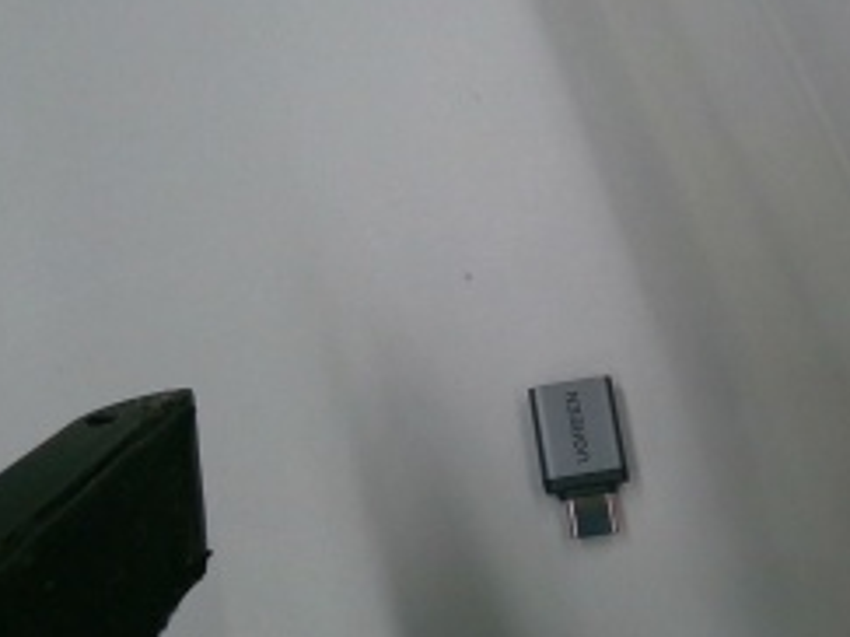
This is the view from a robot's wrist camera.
Q1. Need depth of the small grey USB adapter from the camera. In millimeters, please. Leave out the unit.
A1. 130

Q2. What's the biggest dimension of the small grey USB adapter (millimeters)? Leave out the unit.
A2. 26

Q3. Let's figure out how wide the small grey USB adapter is. In millimeters, please. Leave out the unit.
A3. 13

